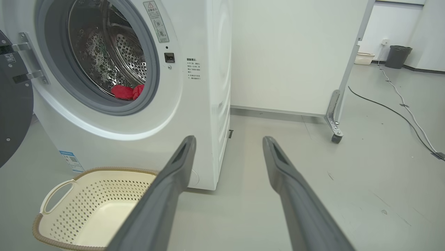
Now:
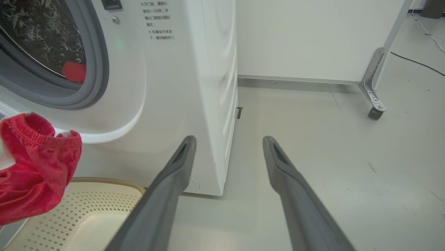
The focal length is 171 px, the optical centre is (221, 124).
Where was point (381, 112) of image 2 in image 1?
[340, 137]
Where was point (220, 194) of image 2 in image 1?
[214, 189]
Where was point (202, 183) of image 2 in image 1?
[201, 177]
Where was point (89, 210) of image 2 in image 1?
[107, 199]
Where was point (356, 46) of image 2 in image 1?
[319, 88]
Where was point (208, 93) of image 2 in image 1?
[213, 109]
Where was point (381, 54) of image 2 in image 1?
[338, 95]
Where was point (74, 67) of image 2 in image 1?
[121, 88]
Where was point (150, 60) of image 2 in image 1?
[185, 89]
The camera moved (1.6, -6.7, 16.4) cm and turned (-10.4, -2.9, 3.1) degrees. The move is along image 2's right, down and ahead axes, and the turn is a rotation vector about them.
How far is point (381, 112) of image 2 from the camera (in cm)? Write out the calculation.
Same point in image 1: (340, 137)
Lens distortion: too large to triangulate
Depth by eye ≈ 61.4 cm
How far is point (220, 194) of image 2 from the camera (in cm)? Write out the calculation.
Same point in image 1: (214, 189)
Lens distortion: small
Corrected for the turn = (214, 189) rotated by (10.4, 2.9, -3.1) degrees = (225, 155)
Parallax in y = 155 − 194 = -39 px
Pixels from centre = 155 − 124 = 31 px
Depth = (focal length × move down − pixels from centre × move ahead) / parallax = (171 × (-6.7) − 31 × 16.4) / (-39) = (-1145.7 − 508.4) / (-39) = -1654.1 / (-39) = 42.4 cm
